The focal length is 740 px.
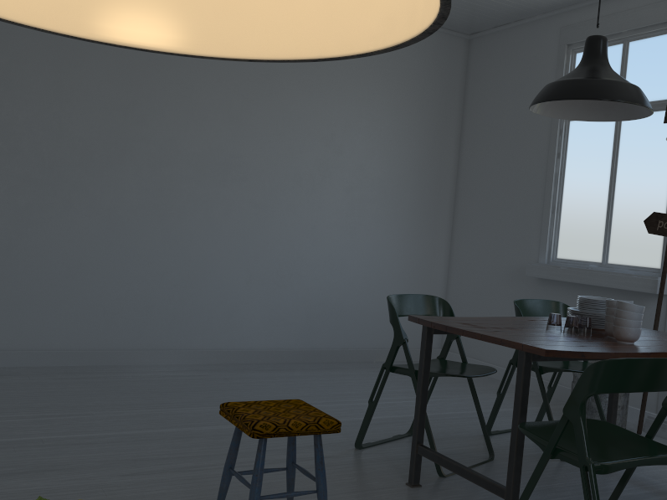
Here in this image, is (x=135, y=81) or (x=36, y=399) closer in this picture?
(x=36, y=399)

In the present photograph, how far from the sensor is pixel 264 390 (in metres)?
6.12

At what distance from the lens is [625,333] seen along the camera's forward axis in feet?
12.2

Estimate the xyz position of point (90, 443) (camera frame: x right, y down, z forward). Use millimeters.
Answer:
(-1416, 1130, 4387)

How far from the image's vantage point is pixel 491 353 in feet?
25.0

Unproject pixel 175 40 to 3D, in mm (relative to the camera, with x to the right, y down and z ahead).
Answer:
(-216, -286, 1022)

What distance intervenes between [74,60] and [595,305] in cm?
469

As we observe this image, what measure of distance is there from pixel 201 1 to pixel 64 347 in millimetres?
5968

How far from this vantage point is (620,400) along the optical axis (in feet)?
18.3

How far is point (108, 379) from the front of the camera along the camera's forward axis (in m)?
6.07

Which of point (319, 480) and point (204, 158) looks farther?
point (204, 158)

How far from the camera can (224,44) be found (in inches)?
40.2

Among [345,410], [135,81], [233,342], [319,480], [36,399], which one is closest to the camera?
[319,480]

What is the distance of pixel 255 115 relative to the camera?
7153 mm

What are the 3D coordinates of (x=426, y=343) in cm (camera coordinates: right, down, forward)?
(51, 51, 403)

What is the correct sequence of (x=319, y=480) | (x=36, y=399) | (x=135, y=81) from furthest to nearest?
(x=135, y=81)
(x=36, y=399)
(x=319, y=480)

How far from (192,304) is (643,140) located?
427 cm

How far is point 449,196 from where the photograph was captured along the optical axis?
8.31m

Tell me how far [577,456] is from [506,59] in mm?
5654

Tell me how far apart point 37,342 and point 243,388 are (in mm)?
1809

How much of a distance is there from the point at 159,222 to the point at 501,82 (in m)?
3.80

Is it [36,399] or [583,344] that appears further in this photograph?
[36,399]

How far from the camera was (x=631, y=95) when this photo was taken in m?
3.72
